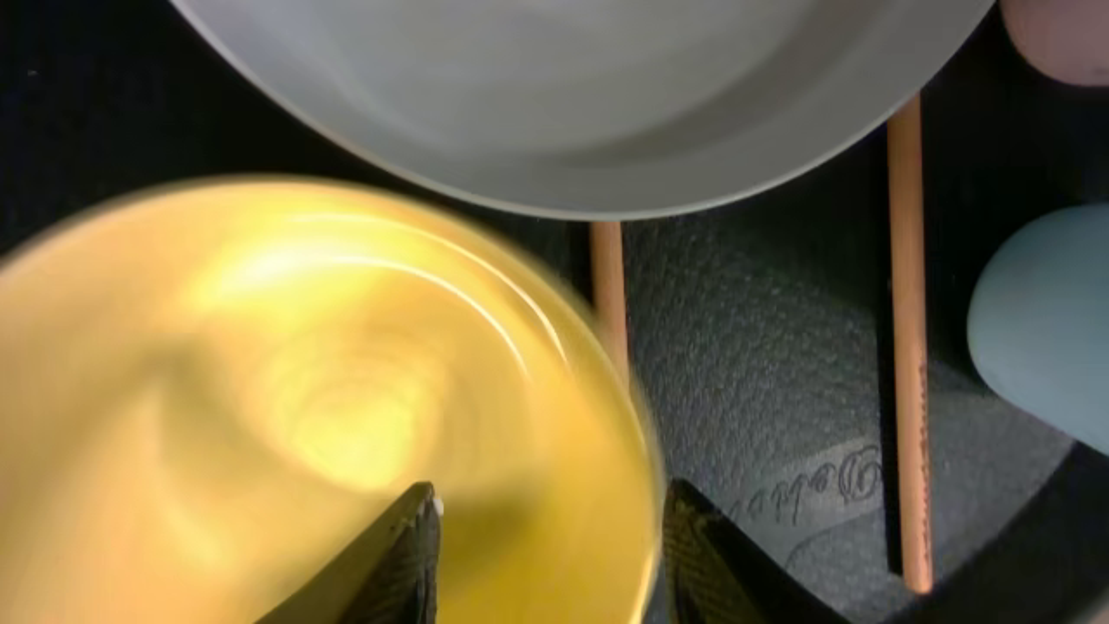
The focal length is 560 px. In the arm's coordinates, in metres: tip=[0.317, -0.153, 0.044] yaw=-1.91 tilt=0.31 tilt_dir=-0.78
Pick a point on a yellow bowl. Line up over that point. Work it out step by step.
Yellow bowl: pixel (286, 349)
Going straight down, the gripper lands at: (527, 421)
Offset right in the image ≈ -0.053 m
Offset up in the image ≈ 0.019 m
Image right, in the arm's axes = (cos(yaw), sin(yaw)) = (cos(-1.91), sin(-1.91)) = (-0.333, -0.943)
Image up, in the arm's axes = (-sin(yaw), cos(yaw)) = (0.943, -0.333)
Move = offset right × image right + offset up × image up = -0.053 × (-0.333, -0.943) + 0.019 × (0.943, -0.333) = (0.036, 0.044) m
Goal = tip + move = (0.317, -0.153) + (0.036, 0.044) = (0.353, -0.109) m
Length of the move = √(0.036² + 0.044²) = 0.057 m
Lined up already (within 0.02 m)? 0.057 ≥ 0.02, so no
